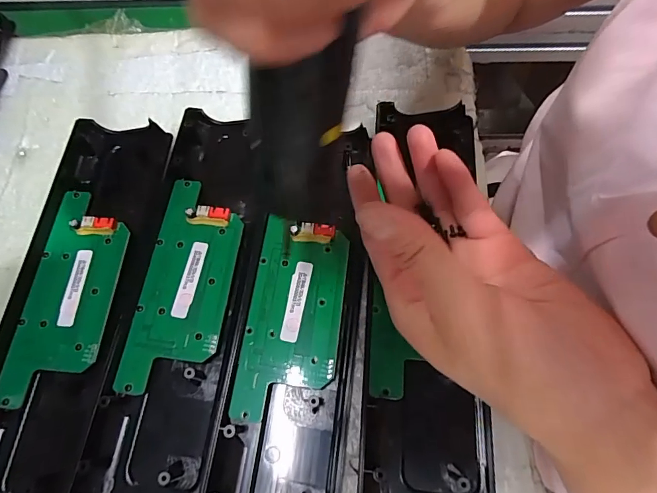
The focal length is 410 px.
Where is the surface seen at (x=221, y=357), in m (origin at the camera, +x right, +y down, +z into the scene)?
(-0.064, 0.066, 0.241)

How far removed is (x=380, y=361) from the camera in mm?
232

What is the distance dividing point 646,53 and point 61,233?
321 millimetres

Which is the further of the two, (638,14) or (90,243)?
(90,243)

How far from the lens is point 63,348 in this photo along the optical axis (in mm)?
235

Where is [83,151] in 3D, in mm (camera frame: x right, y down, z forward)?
(-182, -70, 291)

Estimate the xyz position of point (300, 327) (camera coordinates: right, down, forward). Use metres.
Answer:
(-0.017, 0.047, 0.239)

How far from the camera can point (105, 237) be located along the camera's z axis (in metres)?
0.260

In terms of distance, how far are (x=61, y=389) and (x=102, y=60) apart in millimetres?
263

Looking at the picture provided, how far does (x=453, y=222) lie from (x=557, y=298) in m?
0.054

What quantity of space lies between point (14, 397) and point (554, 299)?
0.935 feet

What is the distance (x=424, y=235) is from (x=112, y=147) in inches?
9.83

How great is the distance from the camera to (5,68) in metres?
0.327

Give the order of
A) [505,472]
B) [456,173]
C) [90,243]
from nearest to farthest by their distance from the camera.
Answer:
[456,173] < [505,472] < [90,243]

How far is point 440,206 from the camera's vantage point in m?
0.202

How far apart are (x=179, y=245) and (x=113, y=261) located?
0.142ft

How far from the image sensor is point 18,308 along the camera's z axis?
0.794 feet

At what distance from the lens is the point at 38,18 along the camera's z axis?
36.3cm

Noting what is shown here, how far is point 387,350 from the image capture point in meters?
0.233

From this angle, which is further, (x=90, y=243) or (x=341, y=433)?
(x=90, y=243)

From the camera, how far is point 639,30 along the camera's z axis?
15.9 centimetres

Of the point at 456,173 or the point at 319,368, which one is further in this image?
the point at 319,368

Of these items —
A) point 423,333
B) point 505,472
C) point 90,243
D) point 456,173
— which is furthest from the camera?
point 90,243
